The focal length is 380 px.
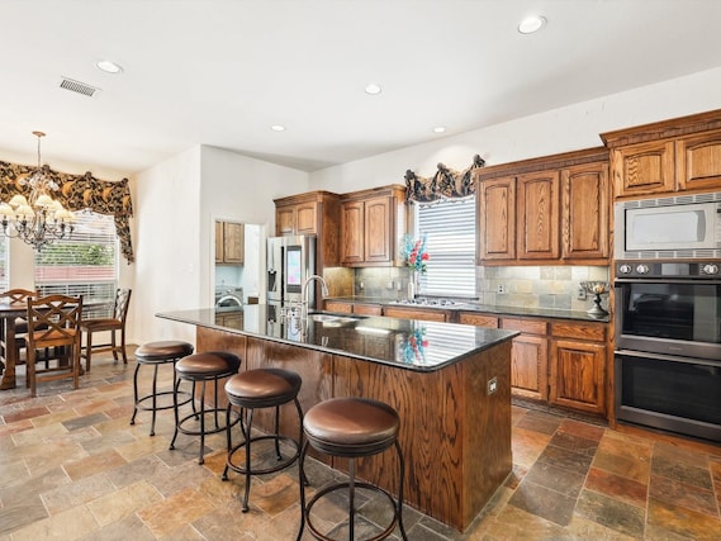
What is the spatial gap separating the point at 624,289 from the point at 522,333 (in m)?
0.89

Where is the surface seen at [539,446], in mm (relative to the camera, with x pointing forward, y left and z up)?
(2740, -1310, -1290)

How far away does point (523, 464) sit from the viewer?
2491mm

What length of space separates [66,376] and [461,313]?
4.38 m

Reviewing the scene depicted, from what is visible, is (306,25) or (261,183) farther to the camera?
(261,183)

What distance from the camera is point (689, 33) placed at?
2575mm

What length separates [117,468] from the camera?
2.47 m

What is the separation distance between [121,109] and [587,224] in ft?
15.3

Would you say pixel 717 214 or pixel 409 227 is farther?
pixel 409 227

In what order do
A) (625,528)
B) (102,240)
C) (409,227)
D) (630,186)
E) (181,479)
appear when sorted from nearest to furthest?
1. (625,528)
2. (181,479)
3. (630,186)
4. (409,227)
5. (102,240)

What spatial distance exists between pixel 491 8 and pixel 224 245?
5.43m

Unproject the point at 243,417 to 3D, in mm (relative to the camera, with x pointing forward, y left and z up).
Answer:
(3137, 967, -1221)

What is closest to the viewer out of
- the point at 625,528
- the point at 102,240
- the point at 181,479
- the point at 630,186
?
the point at 625,528

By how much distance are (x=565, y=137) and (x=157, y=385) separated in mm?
4996

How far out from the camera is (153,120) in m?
4.16

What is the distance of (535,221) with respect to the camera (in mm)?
3657

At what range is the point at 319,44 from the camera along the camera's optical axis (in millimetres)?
2740

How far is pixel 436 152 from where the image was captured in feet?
15.6

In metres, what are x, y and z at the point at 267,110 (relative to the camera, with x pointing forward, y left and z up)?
(3.90, 0.95, 1.65)

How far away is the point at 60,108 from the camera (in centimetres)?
382

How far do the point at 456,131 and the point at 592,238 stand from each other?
78.3 inches

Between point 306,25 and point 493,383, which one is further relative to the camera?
point 306,25

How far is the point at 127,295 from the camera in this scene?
5086mm
